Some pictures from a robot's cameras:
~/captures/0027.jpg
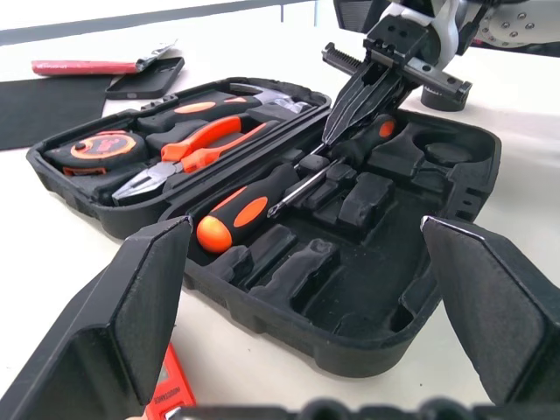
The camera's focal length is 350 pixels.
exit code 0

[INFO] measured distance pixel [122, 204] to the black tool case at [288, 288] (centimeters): 12.4
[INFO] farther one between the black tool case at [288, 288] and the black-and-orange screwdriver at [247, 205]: black-and-orange screwdriver
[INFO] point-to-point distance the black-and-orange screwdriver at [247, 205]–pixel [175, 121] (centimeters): 14.4
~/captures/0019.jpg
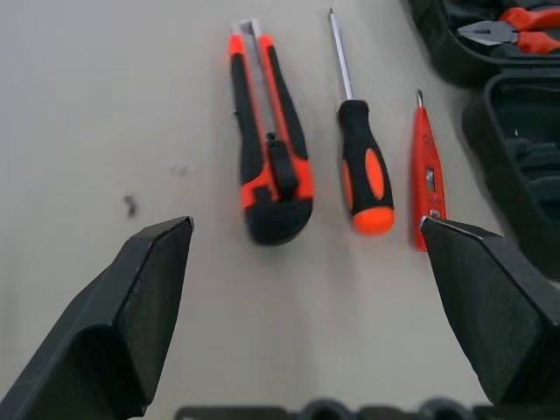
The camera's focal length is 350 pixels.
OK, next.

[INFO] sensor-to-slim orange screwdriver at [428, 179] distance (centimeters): 20.9
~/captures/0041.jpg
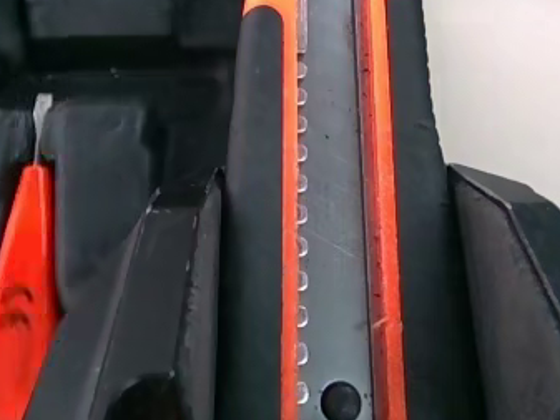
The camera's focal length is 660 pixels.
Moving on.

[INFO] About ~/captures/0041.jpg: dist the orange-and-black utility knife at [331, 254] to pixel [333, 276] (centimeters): 0.3
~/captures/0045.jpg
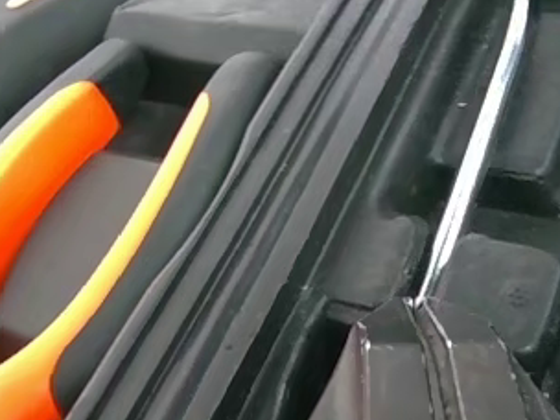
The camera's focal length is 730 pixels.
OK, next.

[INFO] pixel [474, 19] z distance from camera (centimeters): 14.5
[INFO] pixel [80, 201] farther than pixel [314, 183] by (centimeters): 2.5
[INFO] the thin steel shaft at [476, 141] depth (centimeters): 12.9
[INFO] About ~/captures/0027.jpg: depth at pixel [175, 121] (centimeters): 30.3
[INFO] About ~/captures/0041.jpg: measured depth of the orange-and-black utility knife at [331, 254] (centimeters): 8.9
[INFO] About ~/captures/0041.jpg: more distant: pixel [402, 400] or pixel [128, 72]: pixel [128, 72]
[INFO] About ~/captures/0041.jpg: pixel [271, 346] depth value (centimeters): 7.8
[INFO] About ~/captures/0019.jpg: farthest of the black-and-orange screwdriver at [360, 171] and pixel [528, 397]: black-and-orange screwdriver at [360, 171]
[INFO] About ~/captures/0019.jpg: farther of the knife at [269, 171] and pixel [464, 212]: pixel [464, 212]
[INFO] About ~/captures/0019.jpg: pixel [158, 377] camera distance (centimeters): 7.5
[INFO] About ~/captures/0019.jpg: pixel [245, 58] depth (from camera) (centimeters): 22.4
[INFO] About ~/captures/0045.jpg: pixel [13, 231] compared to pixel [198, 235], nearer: pixel [198, 235]
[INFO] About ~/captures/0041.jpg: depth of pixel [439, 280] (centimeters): 8.3
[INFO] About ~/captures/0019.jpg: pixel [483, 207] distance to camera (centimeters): 21.8
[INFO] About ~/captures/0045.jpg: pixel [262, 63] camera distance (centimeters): 14.5
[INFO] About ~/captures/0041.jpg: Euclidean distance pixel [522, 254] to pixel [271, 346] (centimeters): 3.0
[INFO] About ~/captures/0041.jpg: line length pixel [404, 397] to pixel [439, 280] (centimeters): 1.5
